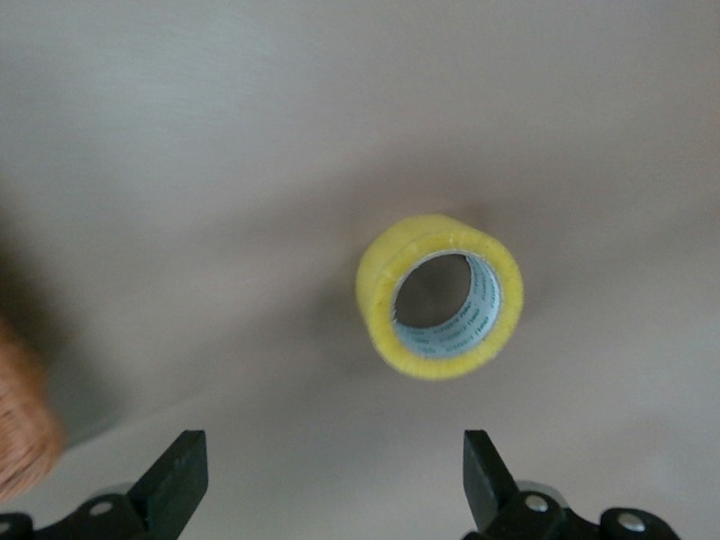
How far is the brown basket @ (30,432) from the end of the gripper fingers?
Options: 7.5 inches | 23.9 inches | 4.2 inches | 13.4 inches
7.5 inches
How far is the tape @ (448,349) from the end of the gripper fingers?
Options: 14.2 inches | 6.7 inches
6.7 inches
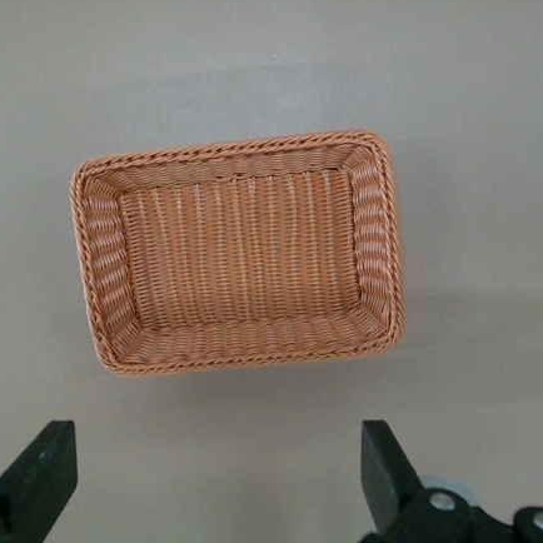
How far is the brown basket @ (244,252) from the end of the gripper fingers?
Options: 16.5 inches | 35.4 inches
16.5 inches
